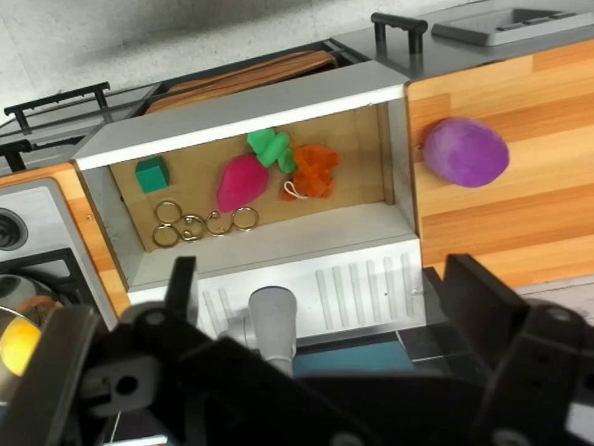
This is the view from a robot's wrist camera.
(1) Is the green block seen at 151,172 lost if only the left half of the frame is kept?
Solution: No.
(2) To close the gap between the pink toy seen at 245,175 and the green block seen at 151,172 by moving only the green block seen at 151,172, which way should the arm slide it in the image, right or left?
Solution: Right.
